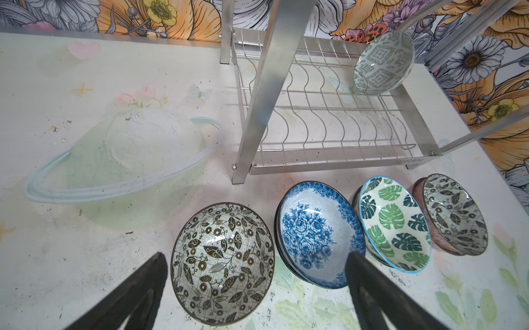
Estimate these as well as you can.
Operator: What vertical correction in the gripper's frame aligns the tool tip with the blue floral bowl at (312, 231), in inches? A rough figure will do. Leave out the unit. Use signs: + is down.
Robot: 5
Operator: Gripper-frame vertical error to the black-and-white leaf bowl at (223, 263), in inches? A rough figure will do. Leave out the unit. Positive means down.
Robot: 6
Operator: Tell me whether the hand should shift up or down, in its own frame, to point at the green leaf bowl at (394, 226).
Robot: down
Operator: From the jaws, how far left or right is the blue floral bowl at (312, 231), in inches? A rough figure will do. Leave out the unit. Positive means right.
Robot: 3
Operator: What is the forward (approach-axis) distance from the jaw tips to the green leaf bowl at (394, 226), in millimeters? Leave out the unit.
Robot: 159
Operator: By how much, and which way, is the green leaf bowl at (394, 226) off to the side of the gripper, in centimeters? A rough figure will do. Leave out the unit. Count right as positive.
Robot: 23
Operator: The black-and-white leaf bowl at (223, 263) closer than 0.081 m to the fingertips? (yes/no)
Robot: No.
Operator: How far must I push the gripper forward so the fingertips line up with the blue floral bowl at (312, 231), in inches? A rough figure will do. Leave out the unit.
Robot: 5
